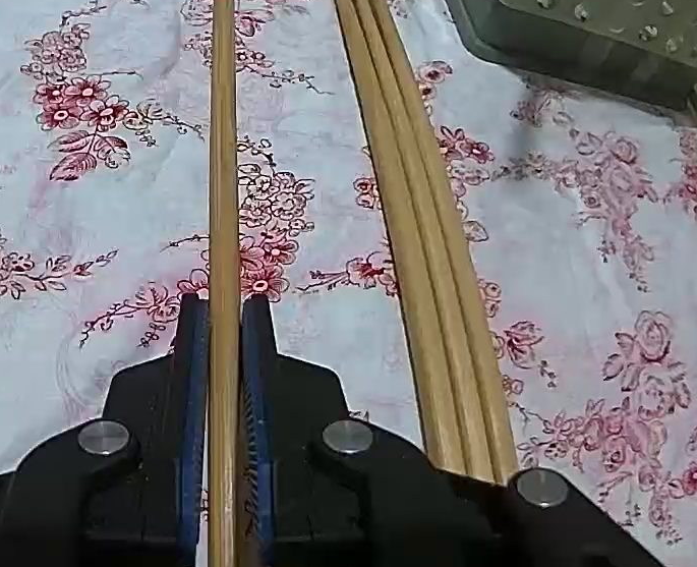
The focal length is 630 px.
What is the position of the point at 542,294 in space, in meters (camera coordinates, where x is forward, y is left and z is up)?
(0.174, -0.055, -0.005)

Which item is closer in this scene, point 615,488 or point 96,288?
point 96,288

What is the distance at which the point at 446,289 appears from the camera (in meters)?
0.155

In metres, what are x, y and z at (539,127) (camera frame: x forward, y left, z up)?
(0.212, -0.069, 0.052)

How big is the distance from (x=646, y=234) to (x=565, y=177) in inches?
1.48

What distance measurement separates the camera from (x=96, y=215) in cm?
13.5

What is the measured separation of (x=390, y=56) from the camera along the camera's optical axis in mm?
195

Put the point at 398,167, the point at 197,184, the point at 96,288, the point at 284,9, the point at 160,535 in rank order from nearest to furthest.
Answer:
1. the point at 160,535
2. the point at 96,288
3. the point at 197,184
4. the point at 398,167
5. the point at 284,9

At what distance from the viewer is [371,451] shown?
83 mm

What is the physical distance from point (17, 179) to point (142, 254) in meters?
0.036

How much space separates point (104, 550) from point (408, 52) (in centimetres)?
18.6

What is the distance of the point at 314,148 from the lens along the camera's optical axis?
0.555 feet

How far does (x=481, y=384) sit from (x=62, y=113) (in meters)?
0.124

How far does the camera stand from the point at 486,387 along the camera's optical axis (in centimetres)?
14.7

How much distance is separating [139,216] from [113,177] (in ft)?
0.041

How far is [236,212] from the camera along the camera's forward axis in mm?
149

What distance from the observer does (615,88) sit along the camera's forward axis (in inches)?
9.73

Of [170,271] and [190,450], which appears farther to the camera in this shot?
[170,271]

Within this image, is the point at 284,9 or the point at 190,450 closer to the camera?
the point at 190,450

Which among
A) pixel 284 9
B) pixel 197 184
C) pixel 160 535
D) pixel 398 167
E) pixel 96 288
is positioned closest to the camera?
pixel 160 535

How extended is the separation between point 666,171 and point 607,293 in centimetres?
8.4

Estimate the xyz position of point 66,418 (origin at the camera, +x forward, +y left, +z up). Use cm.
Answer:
(11.3, 5.3, -2.8)

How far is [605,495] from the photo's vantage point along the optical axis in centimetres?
15.0
